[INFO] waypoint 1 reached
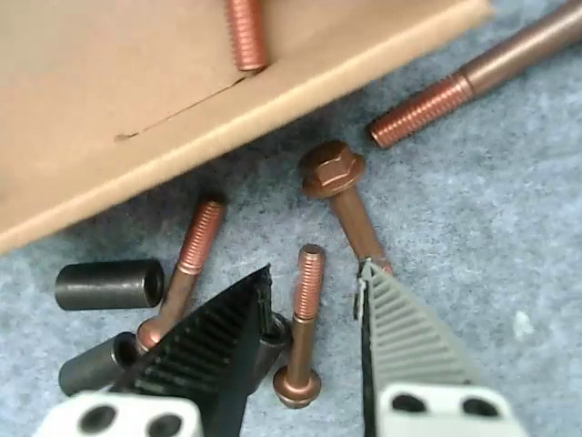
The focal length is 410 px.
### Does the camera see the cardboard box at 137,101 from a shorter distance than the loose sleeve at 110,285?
yes

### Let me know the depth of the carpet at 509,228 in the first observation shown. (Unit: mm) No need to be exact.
142 mm

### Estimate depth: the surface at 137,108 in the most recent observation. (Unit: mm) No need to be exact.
127 mm

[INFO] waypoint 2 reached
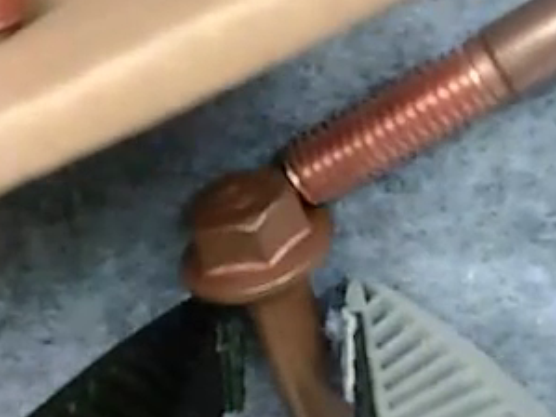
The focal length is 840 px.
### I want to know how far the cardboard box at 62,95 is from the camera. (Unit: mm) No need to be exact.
59 mm

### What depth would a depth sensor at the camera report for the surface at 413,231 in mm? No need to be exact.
119 mm

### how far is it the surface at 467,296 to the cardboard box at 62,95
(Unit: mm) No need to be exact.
80 mm

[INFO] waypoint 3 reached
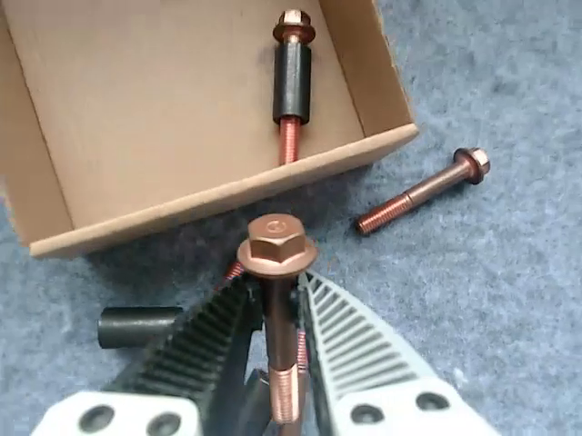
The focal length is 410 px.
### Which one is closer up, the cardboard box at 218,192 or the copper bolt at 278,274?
the copper bolt

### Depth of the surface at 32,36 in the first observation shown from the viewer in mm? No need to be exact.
119 mm

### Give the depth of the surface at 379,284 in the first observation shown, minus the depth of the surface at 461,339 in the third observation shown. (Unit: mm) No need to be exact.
-99 mm

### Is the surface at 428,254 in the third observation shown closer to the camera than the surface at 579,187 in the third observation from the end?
no

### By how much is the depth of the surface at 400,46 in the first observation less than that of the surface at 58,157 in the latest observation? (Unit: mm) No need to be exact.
121 mm

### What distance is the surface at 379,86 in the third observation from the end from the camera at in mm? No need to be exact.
122 mm

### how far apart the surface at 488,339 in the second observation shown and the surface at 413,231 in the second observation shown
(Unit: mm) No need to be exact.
22 mm

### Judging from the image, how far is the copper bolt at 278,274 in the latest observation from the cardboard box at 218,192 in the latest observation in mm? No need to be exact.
52 mm

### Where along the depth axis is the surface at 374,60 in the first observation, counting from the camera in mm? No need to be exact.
71 mm

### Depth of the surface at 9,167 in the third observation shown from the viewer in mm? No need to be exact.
147 mm

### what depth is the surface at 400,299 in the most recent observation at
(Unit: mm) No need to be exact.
211 mm

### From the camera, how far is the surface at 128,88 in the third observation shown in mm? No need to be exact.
197 mm

